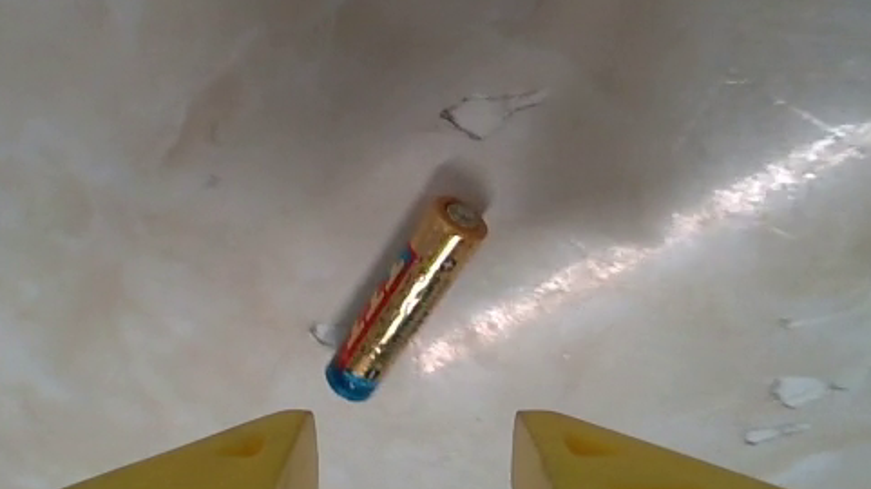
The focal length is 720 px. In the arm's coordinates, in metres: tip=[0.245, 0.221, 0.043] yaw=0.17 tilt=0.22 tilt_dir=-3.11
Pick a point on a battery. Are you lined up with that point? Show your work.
Battery: pixel (408, 299)
Where the gripper would land: (458, 293)
Gap right in the image: about -0.008 m
Gap up in the image: about 0.003 m
Image right, in the arm's axes = (cos(yaw), sin(yaw)) = (cos(0.17), sin(0.17)) = (0.986, 0.169)
Image up, in the arm's axes = (-sin(yaw), cos(yaw)) = (-0.169, 0.986)
Move = gap right * image right + gap up * image up = -0.008 * (0.986, 0.169) + 0.003 * (-0.169, 0.986) = (-0.008, 0.002) m
Goal = tip + move = (0.245, 0.221) + (-0.008, 0.002) = (0.237, 0.223) m
Length of the move = sqrt((-0.008)^2 + 0.002^2) = 0.008 m
Lined up (within 0.02 m)? 0.008 < 0.02, so yes
